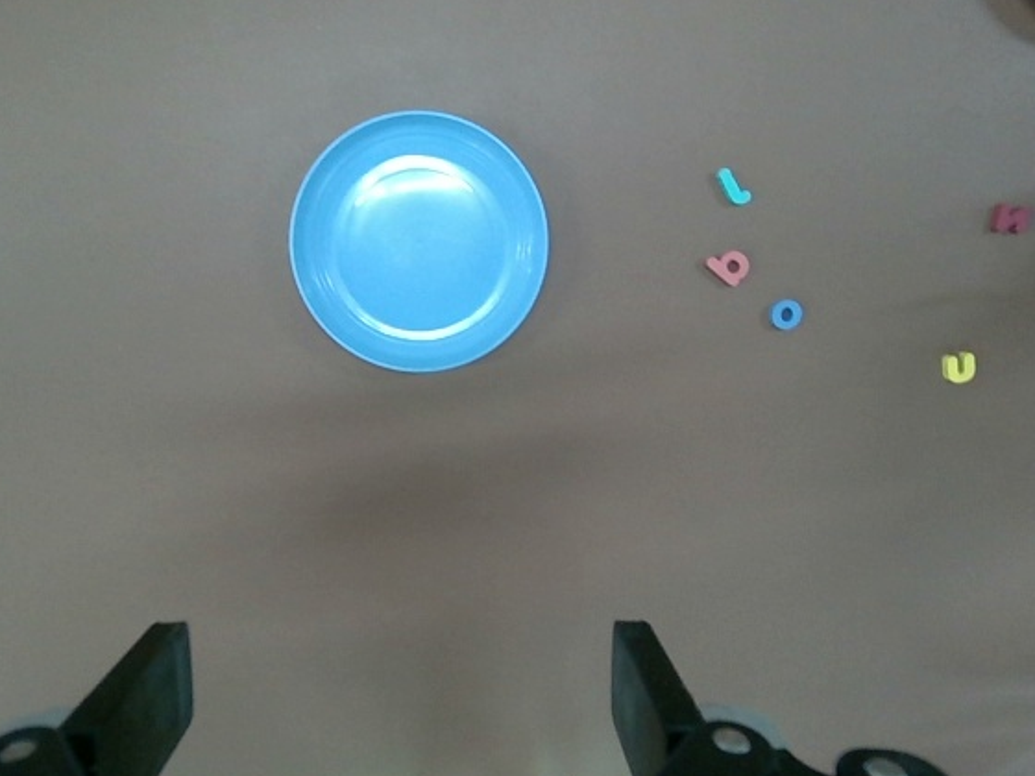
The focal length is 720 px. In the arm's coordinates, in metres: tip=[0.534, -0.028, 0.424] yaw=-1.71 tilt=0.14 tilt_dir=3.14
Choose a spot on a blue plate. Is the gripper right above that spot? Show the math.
Blue plate: pixel (420, 242)
Where the gripper would land: (425, 323)
Gap right in the image ≈ -0.002 m
Gap up in the image ≈ 0.064 m
Image right, in the arm's axes = (cos(yaw), sin(yaw)) = (cos(-1.71), sin(-1.71)) = (-0.139, -0.990)
Image up, in the arm's axes = (-sin(yaw), cos(yaw)) = (0.990, -0.139)
Move = gap right × image right + gap up × image up = -0.002 × (-0.139, -0.990) + 0.064 × (0.990, -0.139) = (0.064, -0.007) m
Goal = tip + move = (0.534, -0.028) + (0.064, -0.007) = (0.598, -0.035) m
Length of the move = √(0.064² + (-0.007)²) = 0.064 m
Lined up (within 0.02 m)? 0.064 ≥ 0.02, so no
